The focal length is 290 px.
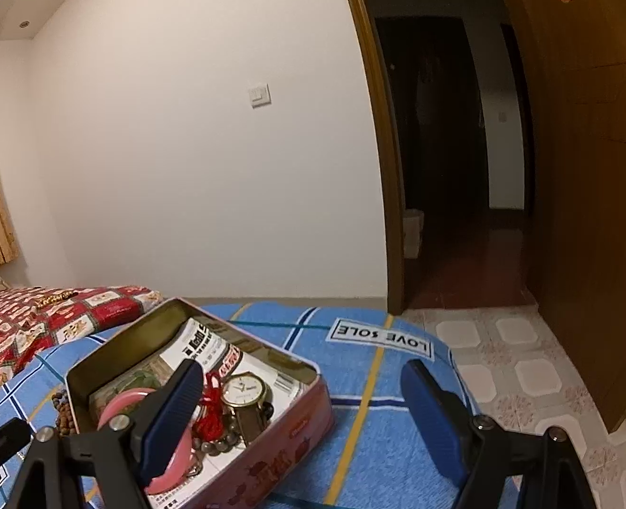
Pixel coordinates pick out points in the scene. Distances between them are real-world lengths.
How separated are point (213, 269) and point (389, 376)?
4.407ft

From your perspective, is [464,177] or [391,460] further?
[464,177]

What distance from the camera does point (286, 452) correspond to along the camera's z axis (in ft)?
0.427

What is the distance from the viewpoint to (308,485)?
0.124 meters

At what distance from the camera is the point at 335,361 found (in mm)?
215

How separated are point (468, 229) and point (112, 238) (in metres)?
2.732

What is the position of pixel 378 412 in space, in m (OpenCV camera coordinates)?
(0.043, 0.100, 0.162)

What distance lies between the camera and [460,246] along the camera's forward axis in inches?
78.13

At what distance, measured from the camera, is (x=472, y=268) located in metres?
1.644

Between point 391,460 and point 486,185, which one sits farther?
point 486,185

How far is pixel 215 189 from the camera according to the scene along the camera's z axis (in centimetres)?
124.6

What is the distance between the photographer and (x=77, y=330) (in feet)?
1.179

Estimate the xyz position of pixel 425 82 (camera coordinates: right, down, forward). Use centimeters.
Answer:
(99.7, -153.8, 211.3)

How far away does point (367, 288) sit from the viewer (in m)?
1.295

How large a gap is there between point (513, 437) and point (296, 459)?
125mm

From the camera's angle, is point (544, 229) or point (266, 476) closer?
point (266, 476)

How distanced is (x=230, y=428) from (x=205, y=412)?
0.92 inches

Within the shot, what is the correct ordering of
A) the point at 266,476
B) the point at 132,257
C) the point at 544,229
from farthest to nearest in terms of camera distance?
the point at 132,257, the point at 544,229, the point at 266,476

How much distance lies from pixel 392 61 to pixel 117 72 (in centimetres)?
213.0

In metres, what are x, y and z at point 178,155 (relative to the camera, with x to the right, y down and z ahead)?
(-0.623, -0.478, 1.212)

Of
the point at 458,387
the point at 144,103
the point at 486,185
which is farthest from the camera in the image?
the point at 486,185

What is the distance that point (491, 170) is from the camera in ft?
7.525

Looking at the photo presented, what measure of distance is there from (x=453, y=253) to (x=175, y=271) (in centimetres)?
178.7
